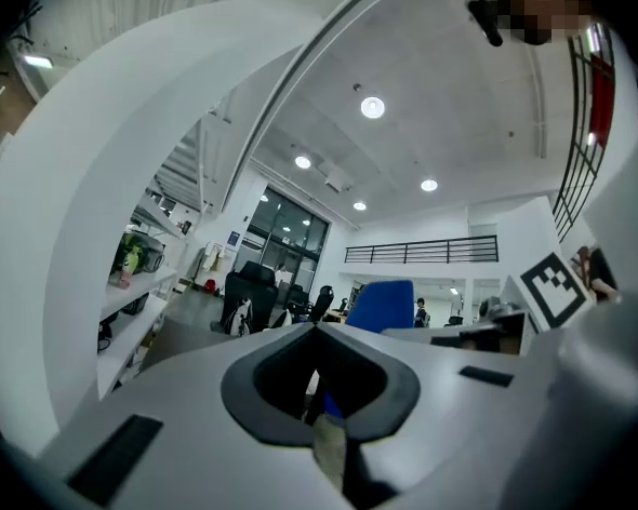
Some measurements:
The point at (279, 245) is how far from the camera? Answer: 6.2 m.
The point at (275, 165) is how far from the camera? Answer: 5.7 m.
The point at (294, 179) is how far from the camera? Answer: 6.2 m.
